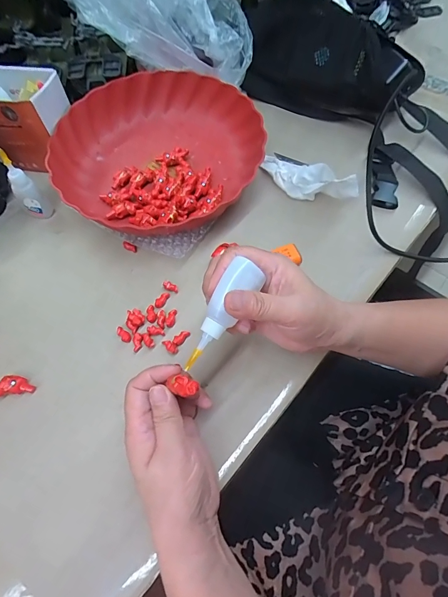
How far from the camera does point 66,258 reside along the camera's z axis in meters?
0.403

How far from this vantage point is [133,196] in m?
0.420

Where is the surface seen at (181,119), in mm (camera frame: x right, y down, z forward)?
(-58, -245, 479)

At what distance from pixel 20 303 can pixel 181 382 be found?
23.2cm

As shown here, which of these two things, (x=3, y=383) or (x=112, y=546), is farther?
(x=3, y=383)

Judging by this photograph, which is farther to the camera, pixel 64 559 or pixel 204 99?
pixel 204 99

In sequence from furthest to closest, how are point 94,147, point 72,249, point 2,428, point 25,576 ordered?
point 94,147, point 72,249, point 2,428, point 25,576

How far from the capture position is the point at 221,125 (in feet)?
1.505

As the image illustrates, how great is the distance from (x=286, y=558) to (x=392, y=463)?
7.81 inches

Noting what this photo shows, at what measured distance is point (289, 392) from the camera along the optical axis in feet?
1.042

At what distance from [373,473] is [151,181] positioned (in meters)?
0.381

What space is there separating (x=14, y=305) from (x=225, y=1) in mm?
472

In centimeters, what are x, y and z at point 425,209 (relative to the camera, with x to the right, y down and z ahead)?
(23.7, -10.4, 41.1)

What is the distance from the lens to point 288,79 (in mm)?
495

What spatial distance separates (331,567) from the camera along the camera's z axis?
0.221m

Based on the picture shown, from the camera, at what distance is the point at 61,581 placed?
0.854 ft

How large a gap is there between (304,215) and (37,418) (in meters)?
0.353

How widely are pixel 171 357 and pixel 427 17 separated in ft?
2.515

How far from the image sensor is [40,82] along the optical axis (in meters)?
0.411

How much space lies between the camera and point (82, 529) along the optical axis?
27.6 centimetres

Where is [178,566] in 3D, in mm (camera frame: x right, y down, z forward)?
(-30, 177, 231)

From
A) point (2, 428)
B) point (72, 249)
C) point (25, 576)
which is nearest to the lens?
point (25, 576)
